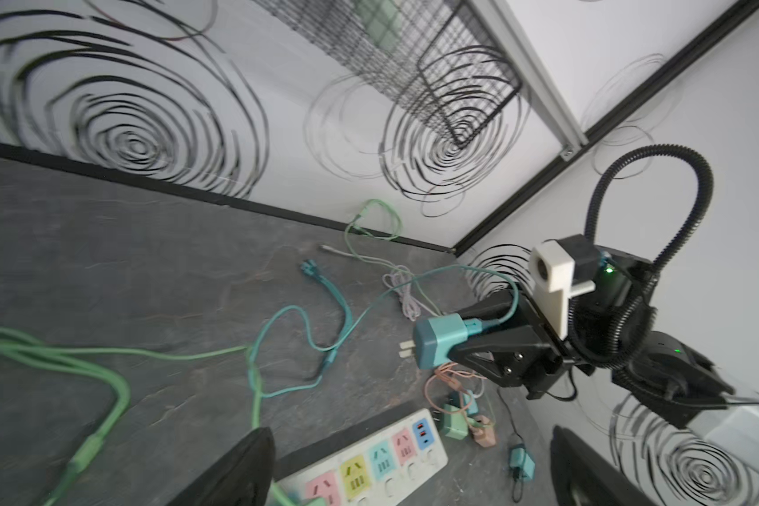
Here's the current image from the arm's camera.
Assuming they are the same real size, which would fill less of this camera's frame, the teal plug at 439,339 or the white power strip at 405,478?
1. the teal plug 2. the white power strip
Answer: 2. the white power strip
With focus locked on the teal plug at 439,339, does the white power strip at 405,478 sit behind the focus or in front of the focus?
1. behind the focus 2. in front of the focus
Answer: 1. behind the focus
